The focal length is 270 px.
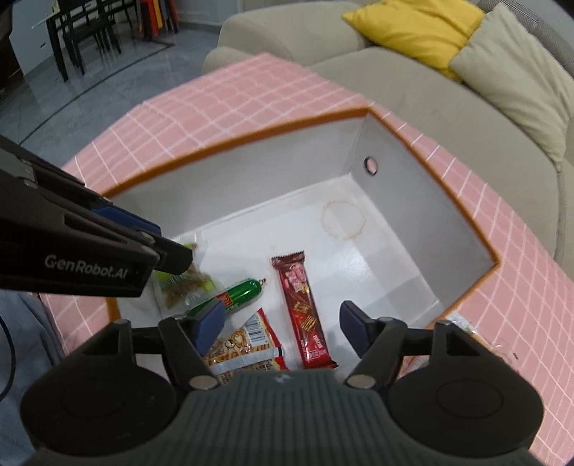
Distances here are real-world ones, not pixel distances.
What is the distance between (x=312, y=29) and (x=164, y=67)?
50.57 inches

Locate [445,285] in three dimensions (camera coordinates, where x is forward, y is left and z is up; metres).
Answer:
(0.256, -0.178, -0.048)

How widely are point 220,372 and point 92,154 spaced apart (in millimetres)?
446

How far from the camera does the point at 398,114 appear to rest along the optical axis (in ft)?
1.504

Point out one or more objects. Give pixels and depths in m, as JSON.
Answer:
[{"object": "orange-and-red snack packet", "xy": [248, 344], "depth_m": 0.210}, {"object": "green sausage", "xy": [238, 295], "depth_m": 0.259}, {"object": "red wafer bar", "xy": [305, 315], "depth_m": 0.254}, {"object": "yellow cushion", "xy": [412, 29], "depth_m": 0.543}]

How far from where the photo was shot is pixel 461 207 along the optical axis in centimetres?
20.4

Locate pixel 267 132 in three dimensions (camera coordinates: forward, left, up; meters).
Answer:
(0.237, 0.016, 0.103)

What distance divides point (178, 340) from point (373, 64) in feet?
2.474

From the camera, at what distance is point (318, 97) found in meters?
0.457

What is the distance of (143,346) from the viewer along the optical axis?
0.078 m

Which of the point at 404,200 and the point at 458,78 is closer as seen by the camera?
the point at 404,200

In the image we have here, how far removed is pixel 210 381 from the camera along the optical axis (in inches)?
2.23

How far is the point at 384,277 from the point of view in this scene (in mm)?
291

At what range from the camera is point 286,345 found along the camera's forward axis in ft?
0.839

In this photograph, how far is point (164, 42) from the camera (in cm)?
162.2

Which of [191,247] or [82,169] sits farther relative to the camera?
[82,169]

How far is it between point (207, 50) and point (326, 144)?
1797mm

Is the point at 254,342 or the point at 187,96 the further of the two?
the point at 187,96
